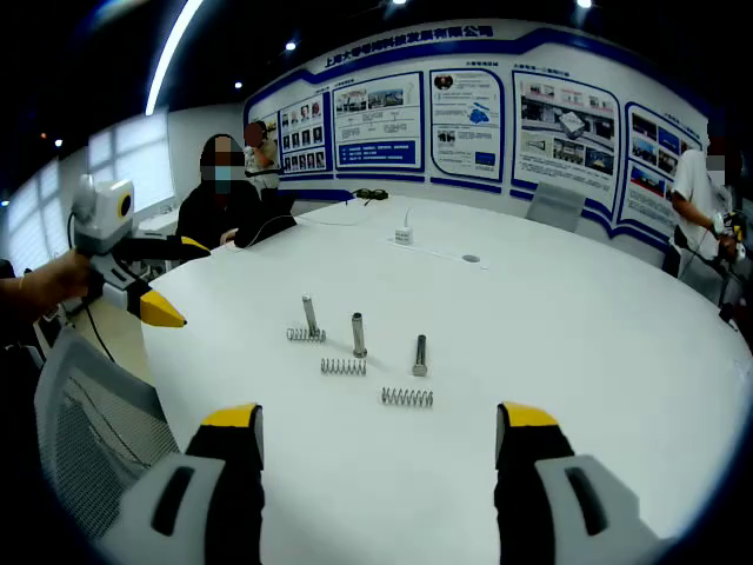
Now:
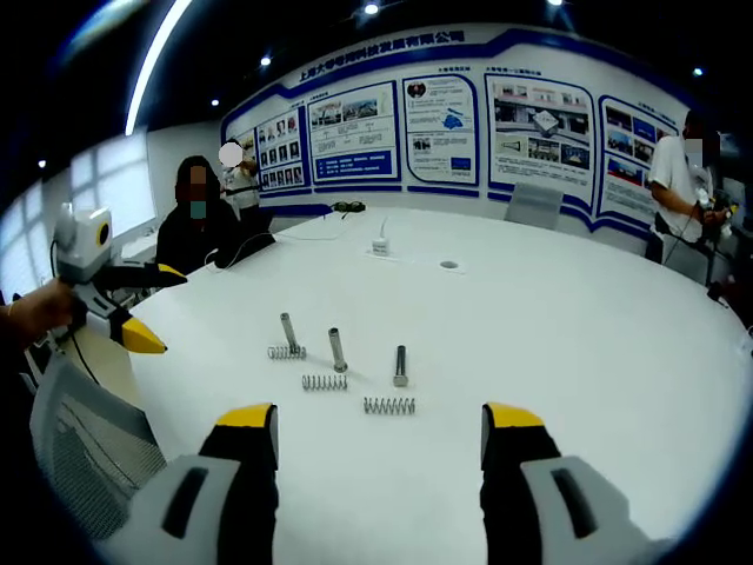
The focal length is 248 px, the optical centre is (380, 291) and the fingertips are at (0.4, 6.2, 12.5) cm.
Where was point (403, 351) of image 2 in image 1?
[423, 340]
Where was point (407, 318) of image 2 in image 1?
[427, 308]
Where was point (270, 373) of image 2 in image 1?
[287, 355]
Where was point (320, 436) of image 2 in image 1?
[336, 422]
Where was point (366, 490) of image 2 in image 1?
[378, 481]
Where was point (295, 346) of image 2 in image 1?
[315, 329]
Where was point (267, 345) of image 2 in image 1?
[286, 326]
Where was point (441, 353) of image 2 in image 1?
[460, 346]
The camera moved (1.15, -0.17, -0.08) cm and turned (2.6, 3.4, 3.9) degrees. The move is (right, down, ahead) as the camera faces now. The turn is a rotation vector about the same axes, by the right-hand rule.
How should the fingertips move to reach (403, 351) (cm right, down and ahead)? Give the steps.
Match in image 1: (423, 340)
Lens distortion: small
With the camera's turn undone = (423, 340) rotated by (-2.6, -3.4, -3.9) degrees = (412, 349)
Shift in x = 412 − 403 = 9 px, too small to triangulate
Estimated depth ≈ 29.3 cm
Right of the camera ≈ 2.7 cm
Down from the camera ≈ 7.3 cm
Offset = (right, down, depth) − fingertips = (2.7, 7.3, 29.3) − (0.4, 6.2, 12.5) = (2.3, 1.1, 16.8) cm
Is that point where the fingertips would close? no
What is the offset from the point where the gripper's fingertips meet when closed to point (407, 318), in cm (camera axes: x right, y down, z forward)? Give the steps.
Match in image 1: (427, 308)
Lens distortion: small
With the camera's turn undone = (427, 308) rotated by (-2.6, -3.4, -3.9) degrees = (413, 316)
Shift in x = 413 − 407 = 6 px, too small to triangulate
Estimated depth ≈ 37.2 cm
Right of the camera = (x − centre x) × depth ÷ focal length = (407 − 380) × 37.2 ÷ 248 = 4.1 cm
Down from the camera = (y − centre y) × depth ÷ focal length = (318 − 291) × 37.2 ÷ 248 = 4.1 cm
Offset = (right, down, depth) − fingertips = (4.1, 4.1, 37.2) − (0.4, 6.2, 12.5) = (3.7, -2.1, 24.7) cm
Is that point where the fingertips would close? no
